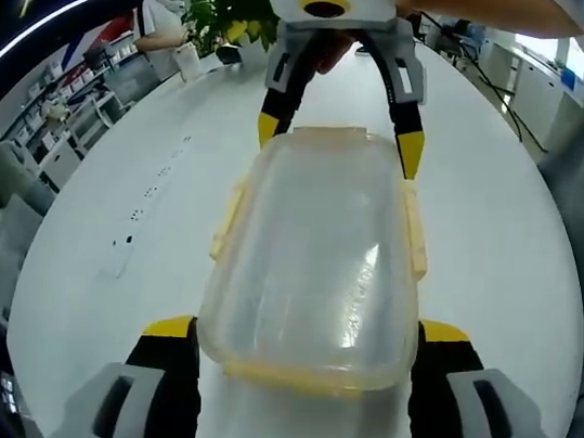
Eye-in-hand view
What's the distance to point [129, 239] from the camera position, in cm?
I'd estimate 25.0 cm.

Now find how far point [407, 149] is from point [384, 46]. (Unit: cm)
I get 7.9 cm.

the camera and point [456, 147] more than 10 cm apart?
yes

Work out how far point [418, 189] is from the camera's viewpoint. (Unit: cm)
It's about 21.5 cm away.

